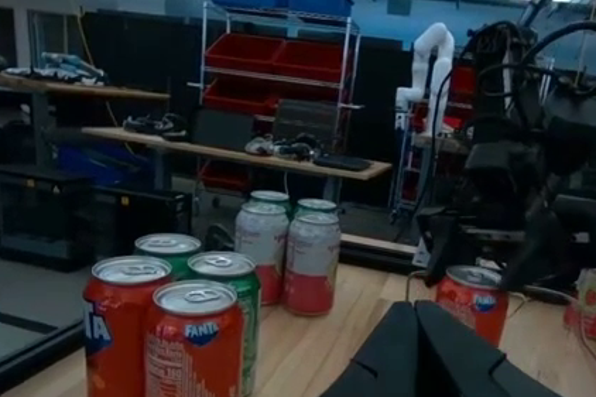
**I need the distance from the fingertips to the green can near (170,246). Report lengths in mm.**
About 336 mm

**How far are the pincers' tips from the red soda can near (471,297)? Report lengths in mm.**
About 284 mm

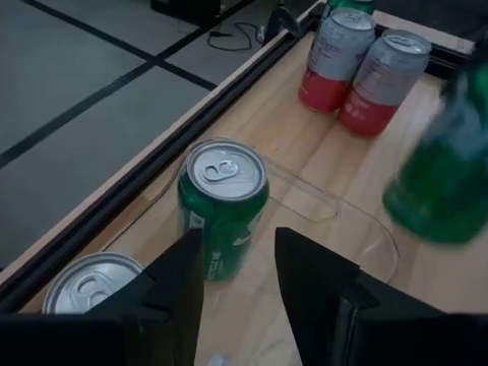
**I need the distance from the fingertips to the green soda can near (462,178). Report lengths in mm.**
About 167 mm

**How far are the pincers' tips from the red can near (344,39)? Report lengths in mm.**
About 369 mm

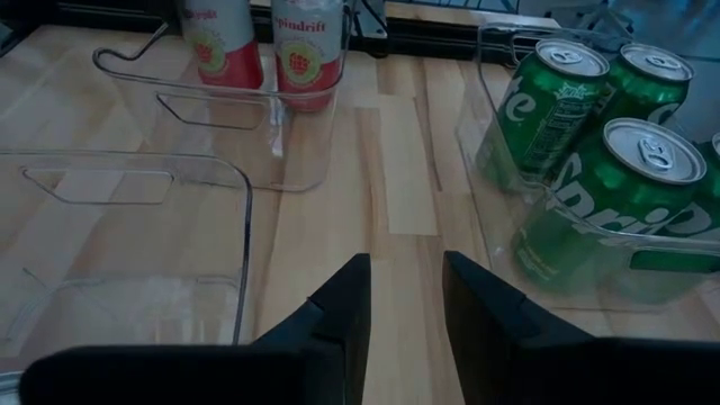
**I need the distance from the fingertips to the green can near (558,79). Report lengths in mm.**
About 225 mm

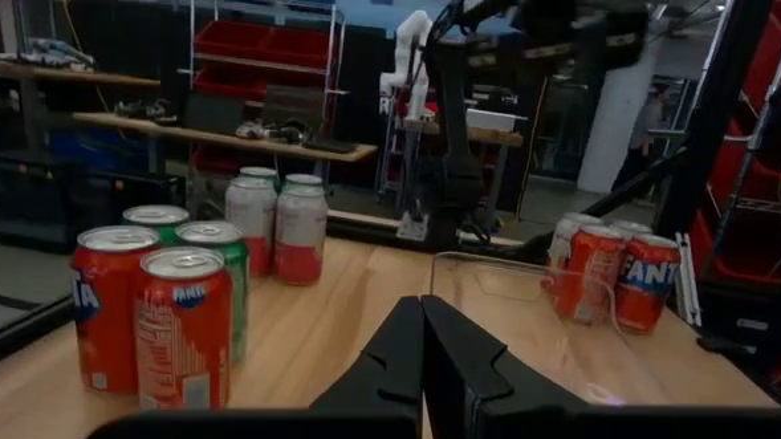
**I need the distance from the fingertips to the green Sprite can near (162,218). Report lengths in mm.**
About 336 mm

